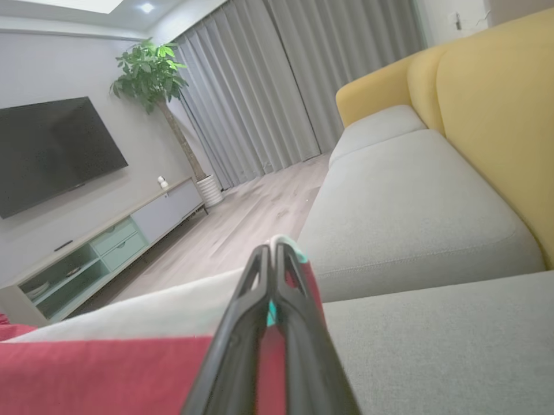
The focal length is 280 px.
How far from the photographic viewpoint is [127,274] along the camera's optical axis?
254.6 centimetres

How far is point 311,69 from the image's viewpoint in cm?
354.9

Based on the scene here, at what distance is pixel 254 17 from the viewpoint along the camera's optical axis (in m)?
3.492

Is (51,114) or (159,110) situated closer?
(51,114)

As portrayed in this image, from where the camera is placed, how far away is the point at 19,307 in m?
1.651

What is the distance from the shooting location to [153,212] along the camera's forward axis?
105.01 inches

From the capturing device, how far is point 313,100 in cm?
367.7

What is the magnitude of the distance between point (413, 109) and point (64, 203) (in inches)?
114.73

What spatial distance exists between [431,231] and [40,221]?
2616mm

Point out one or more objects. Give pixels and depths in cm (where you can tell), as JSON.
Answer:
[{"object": "potted plant", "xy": [153, 69], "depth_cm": 326.1}, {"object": "garment", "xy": [73, 369]}, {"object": "wall TV", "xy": [32, 150], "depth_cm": 215.2}, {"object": "low TV cabinet", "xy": [89, 254], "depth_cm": 210.3}]

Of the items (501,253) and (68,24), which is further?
(68,24)

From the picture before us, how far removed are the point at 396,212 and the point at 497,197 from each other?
0.224m

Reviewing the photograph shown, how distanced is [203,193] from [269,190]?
0.903m

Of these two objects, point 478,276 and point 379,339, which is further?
point 478,276

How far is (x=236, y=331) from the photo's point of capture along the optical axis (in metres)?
0.068

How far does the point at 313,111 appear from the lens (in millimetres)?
3725

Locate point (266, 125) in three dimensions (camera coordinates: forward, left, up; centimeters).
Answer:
(396.5, 14.0, 110.2)

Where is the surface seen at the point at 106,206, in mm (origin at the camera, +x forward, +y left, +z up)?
(2641, 1611, 14)
